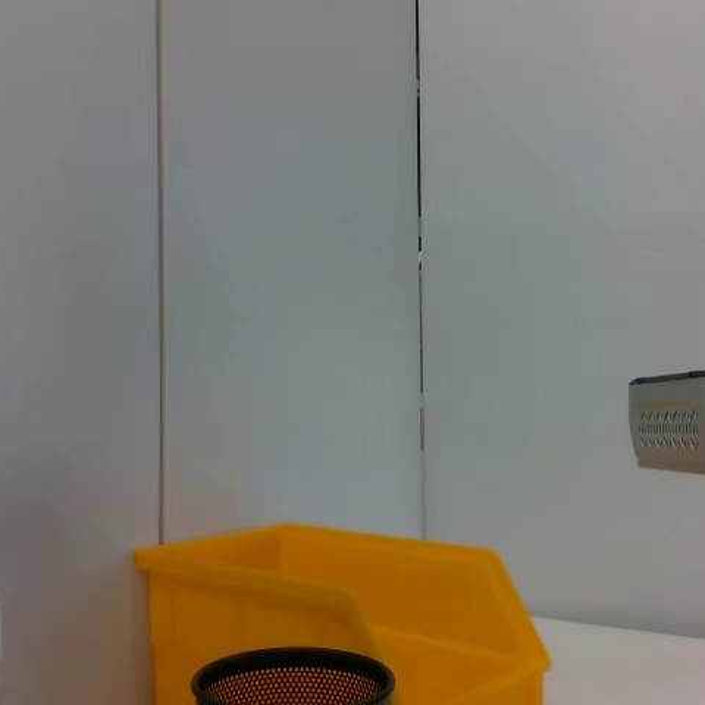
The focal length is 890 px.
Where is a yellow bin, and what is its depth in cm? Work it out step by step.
Position in the image: (429, 608)
Edge pixels: (150, 615), (528, 615)
Apparent size = 528 - 150 = 378 px
Physical size ≈ 23.0 cm
Distance from the camera = focal length * physical size / apparent size = 890 * 23.0 / 378 = 54.2 cm
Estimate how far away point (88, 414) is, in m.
0.542
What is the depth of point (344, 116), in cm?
81.2
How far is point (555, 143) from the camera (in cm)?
87.9
